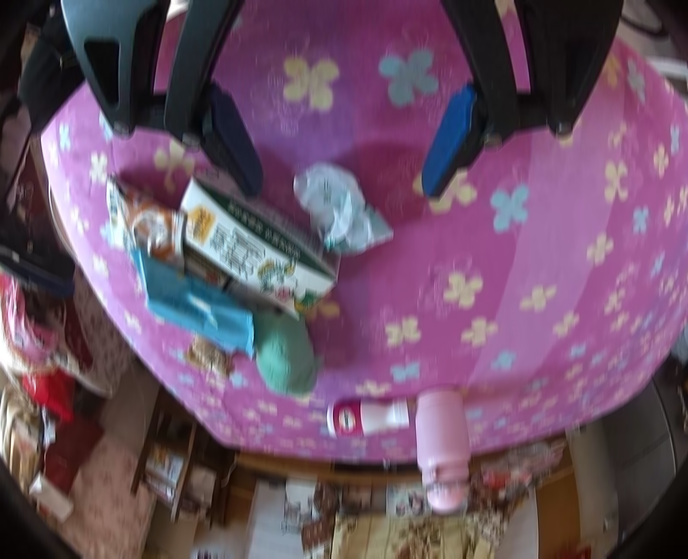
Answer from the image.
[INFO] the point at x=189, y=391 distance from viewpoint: 41.7cm.
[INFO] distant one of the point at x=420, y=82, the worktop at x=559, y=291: The worktop at x=559, y=291.
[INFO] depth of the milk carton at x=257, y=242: 16.1cm.
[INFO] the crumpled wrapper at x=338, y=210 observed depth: 15.3cm.
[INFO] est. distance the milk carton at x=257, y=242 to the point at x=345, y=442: 49.7cm.
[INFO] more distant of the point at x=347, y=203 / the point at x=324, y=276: The point at x=324, y=276.
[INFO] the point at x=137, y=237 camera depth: 16.1cm.
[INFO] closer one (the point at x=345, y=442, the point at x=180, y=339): The point at x=180, y=339.
